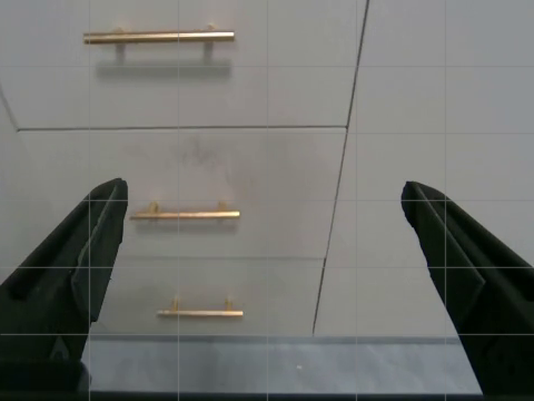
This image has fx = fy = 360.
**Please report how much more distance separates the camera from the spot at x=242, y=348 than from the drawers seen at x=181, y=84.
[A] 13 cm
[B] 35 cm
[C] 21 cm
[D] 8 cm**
[B]

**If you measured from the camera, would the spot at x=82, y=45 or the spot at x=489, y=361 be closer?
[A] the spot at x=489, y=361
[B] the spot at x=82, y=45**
[A]

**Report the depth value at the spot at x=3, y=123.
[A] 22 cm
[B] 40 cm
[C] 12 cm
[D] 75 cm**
[B]

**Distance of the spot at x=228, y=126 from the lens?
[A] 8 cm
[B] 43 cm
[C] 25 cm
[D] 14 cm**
[B]

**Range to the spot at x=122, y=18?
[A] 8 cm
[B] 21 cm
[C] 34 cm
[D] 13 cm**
[C]

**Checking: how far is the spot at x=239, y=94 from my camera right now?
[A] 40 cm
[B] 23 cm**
[A]

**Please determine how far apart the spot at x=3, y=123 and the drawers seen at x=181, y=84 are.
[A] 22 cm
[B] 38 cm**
[A]

